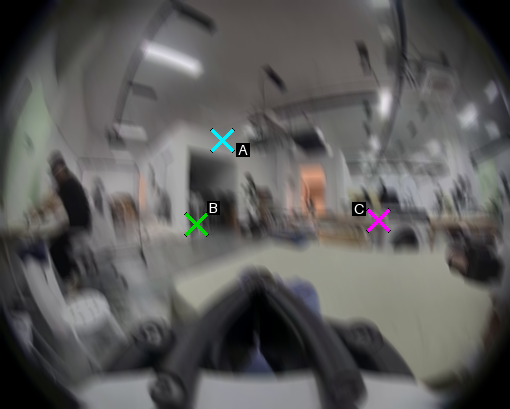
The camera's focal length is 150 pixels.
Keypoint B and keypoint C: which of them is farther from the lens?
Keypoint B lies farther out.
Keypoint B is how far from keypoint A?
9.5ft or so.
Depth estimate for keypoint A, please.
Depth: 15.7ft.
